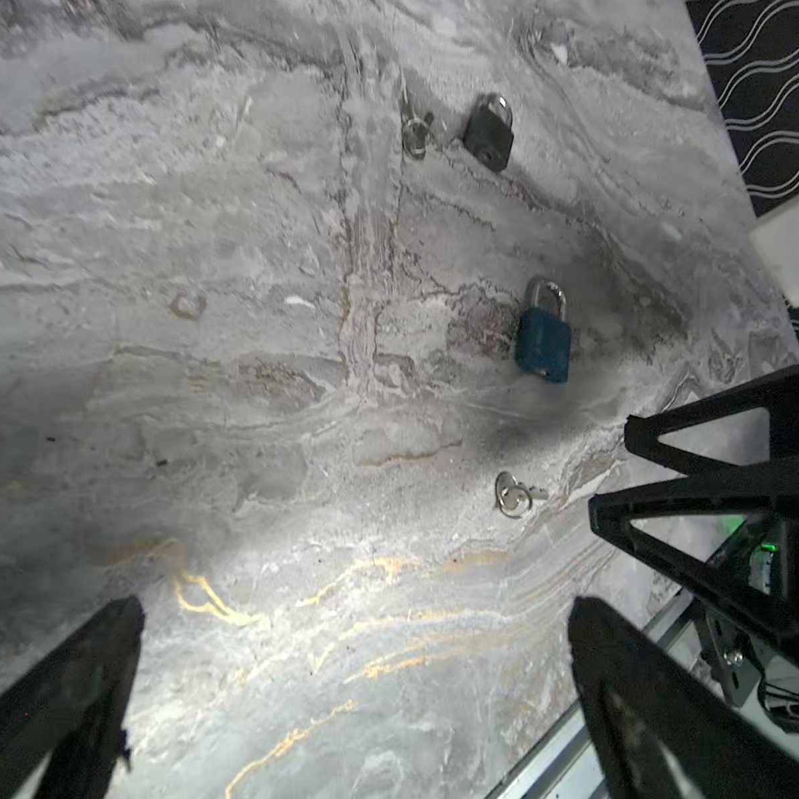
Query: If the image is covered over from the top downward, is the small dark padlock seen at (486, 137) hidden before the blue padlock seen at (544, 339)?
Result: yes
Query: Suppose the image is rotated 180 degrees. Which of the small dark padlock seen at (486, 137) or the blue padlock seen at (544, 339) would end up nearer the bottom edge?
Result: the small dark padlock
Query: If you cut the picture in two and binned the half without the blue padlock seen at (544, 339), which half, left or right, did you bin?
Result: left
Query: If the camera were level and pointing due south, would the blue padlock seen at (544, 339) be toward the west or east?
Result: west
